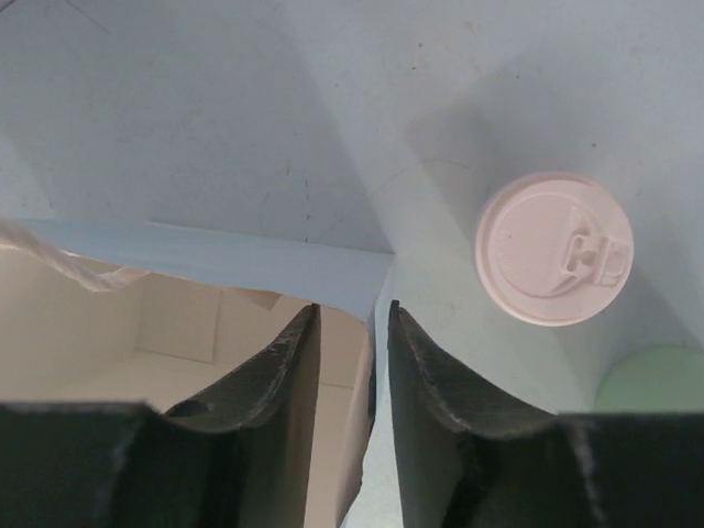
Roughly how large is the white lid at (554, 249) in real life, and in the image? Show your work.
Physical size ≈ 8.4 cm
Edge pixels: (475, 249), (633, 249)
Size in the image = 633 - 475 = 158 px
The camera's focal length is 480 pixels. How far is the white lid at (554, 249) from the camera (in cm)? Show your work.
Distance = focal length × physical size / size in the image = 480 × 8.4 / 158 = 25.5 cm
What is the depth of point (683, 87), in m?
0.347
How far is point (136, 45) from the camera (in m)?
0.388
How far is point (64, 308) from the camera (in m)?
0.312
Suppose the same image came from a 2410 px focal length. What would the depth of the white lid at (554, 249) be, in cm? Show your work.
Distance = focal length × physical size / size in the image = 2410 × 8.4 / 158 = 128.1 cm
